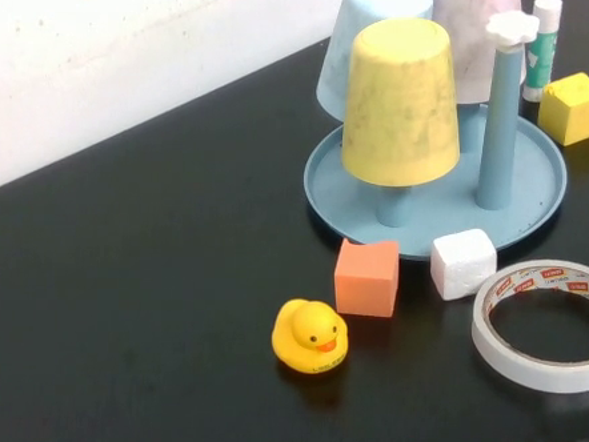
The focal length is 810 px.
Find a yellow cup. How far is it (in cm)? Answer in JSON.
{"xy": [401, 136], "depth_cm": 51.7}
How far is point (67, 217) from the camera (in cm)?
65.4
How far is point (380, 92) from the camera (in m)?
0.51
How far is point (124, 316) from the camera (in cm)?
56.3
